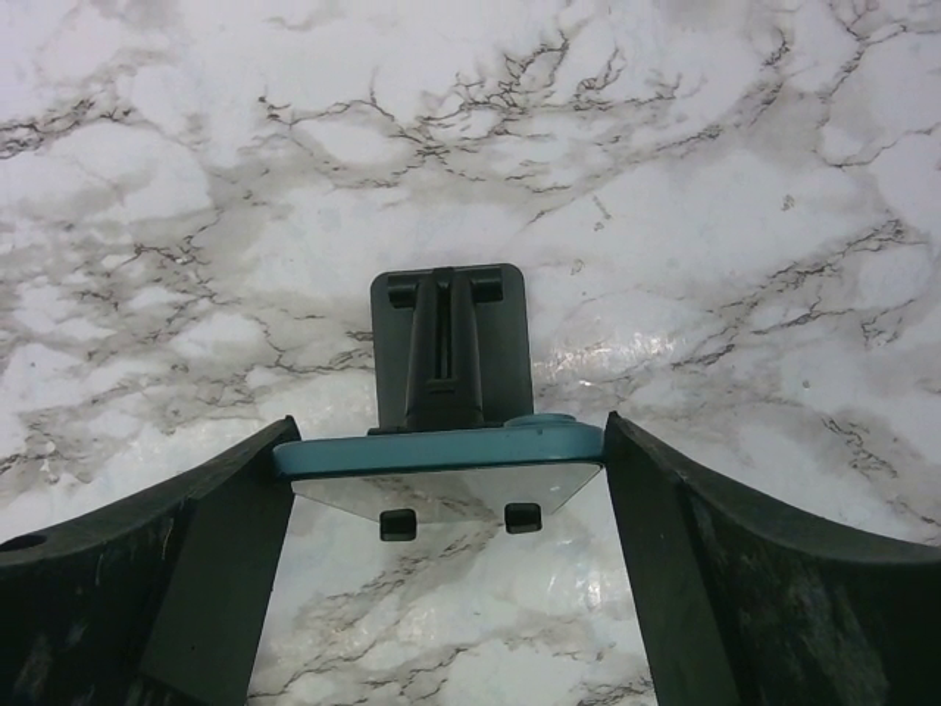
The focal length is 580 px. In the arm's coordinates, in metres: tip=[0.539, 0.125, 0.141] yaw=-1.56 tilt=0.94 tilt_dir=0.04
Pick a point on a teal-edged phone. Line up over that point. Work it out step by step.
Teal-edged phone: at (443, 452)
Where the gripper would land: (450, 432)
Offset right in the image ≈ 0.002 m
Offset up in the image ≈ -0.002 m
Image right, in the arm's axes = (cos(yaw), sin(yaw)) = (cos(-1.56), sin(-1.56)) = (0.011, -1.000)
Image up, in the arm's axes = (-sin(yaw), cos(yaw)) = (1.000, 0.011)
Move = offset right · image right + offset up · image up = 0.002 · (0.011, -1.000) + (-0.002) · (1.000, 0.011) = (-0.002, -0.002) m
Target = tip + move = (0.539, 0.125) + (-0.002, -0.002) = (0.537, 0.123) m
Length of the move = √((-0.002)² + (-0.002)²) = 0.003 m
Lined up already (within 0.02 m)? 0.003 < 0.02, so yes
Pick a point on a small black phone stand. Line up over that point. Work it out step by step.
Small black phone stand: at (449, 346)
Where the gripper would land: (450, 432)
Offset right in the image ≈ -0.005 m
Offset up in the image ≈ 0.027 m
Image right, in the arm's axes = (cos(yaw), sin(yaw)) = (cos(-1.56), sin(-1.56)) = (0.011, -1.000)
Image up, in the arm's axes = (-sin(yaw), cos(yaw)) = (1.000, 0.011)
Move = offset right · image right + offset up · image up = -0.005 · (0.011, -1.000) + 0.027 · (1.000, 0.011) = (0.027, 0.005) m
Target = tip + move = (0.539, 0.125) + (0.027, 0.005) = (0.566, 0.130) m
Length of the move = √(0.027² + 0.005²) = 0.027 m
Lined up already (within 0.02 m)? 0.027 ≥ 0.02, so no
